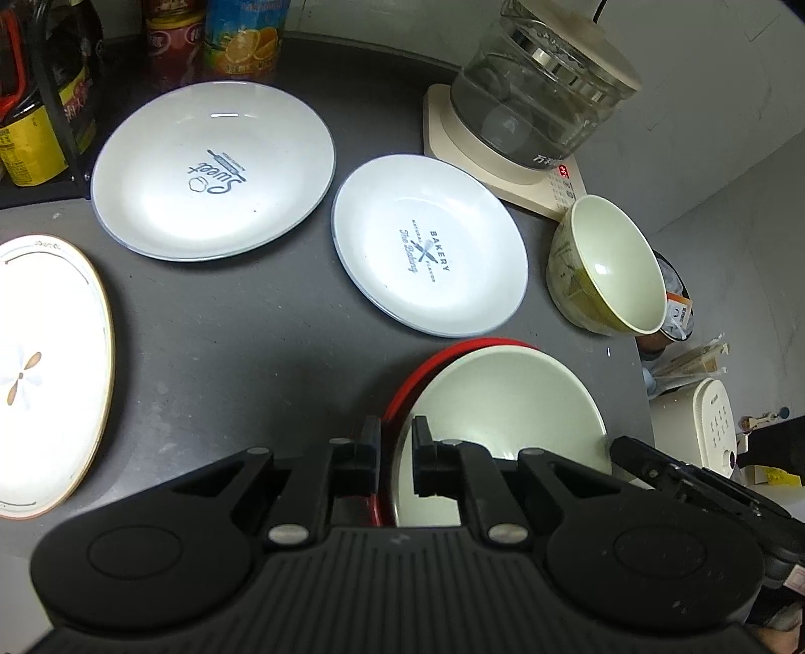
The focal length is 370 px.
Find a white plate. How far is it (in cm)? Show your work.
Position in the image: (426, 241)
Edge pixels: (345, 182), (515, 310)
Span in the image = √((515 − 345)² + (310 − 182)²) = 213 px
True span ≈ 16.8 cm
Distance = focal length × true span / span in the image = 370 × 16.8 / 213 = 29.2 cm
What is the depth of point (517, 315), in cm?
33.2
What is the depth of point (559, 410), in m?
0.214
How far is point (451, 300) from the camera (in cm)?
29.8
